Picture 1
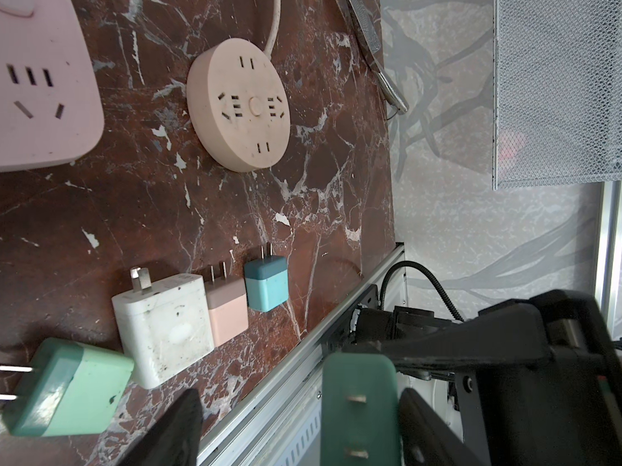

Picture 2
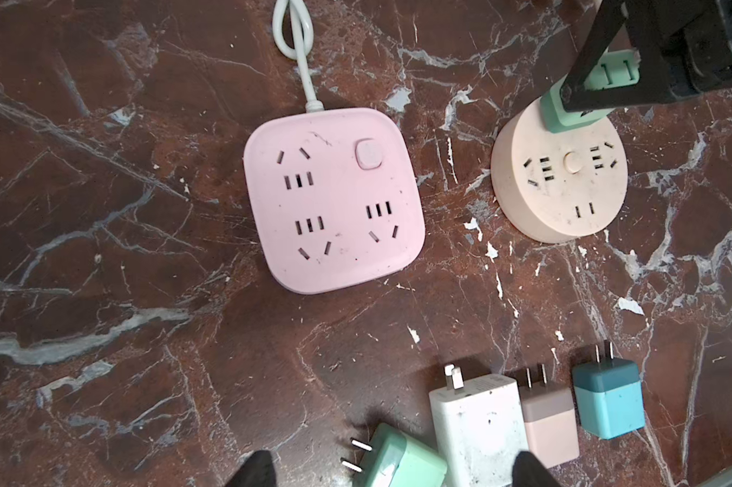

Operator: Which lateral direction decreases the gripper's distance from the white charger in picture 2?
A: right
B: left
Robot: A
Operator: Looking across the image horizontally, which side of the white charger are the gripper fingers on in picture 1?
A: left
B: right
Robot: B
